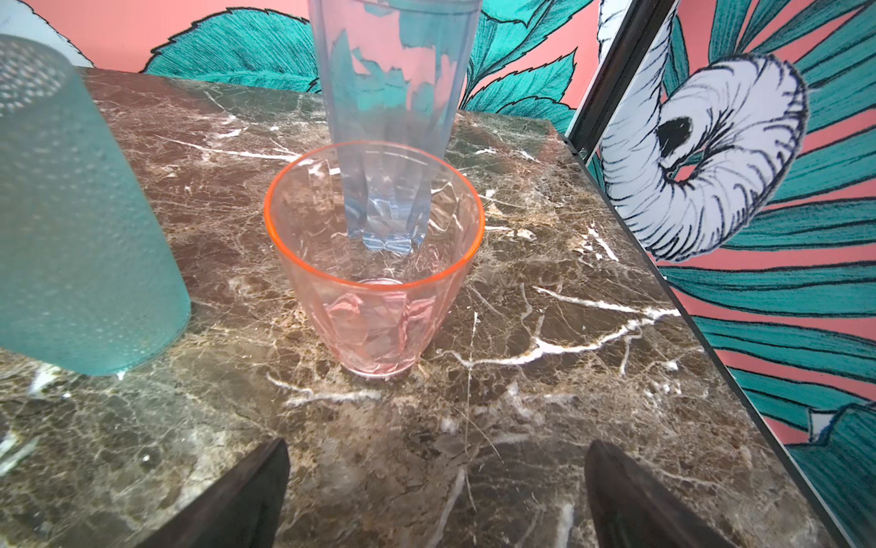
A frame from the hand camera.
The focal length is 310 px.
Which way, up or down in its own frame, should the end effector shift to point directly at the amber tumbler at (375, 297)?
up
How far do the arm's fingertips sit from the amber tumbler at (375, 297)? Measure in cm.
4.9 centimetres
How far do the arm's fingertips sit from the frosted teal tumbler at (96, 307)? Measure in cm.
14.3 centimetres
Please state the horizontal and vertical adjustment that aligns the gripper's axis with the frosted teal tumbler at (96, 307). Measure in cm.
left by 13.3 centimetres, then up by 2.5 centimetres
